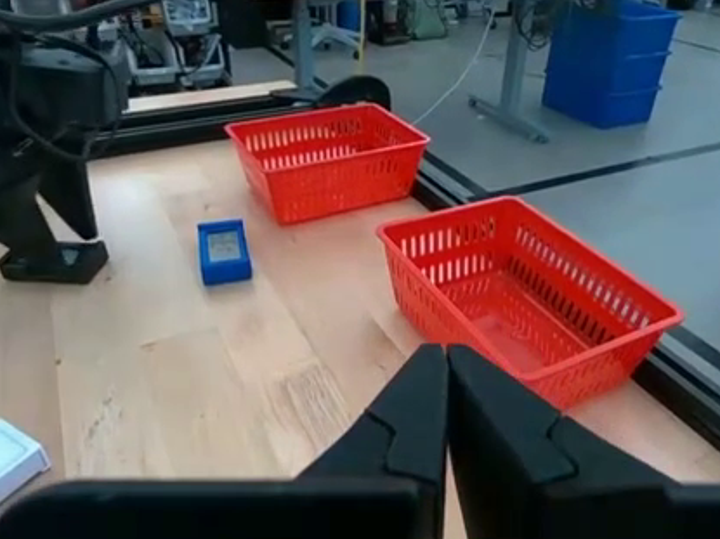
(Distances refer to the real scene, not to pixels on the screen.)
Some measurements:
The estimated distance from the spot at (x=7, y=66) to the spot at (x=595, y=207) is 211.7 cm.
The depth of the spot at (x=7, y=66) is 32.9 cm.
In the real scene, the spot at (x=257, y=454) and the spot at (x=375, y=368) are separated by 8.7 cm, point to point.
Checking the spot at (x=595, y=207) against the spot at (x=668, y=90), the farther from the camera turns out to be the spot at (x=668, y=90).
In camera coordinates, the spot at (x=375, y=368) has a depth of 33.7 cm.
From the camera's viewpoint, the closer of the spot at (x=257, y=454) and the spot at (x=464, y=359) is the spot at (x=464, y=359).
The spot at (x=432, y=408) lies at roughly 7.6 cm from the camera.
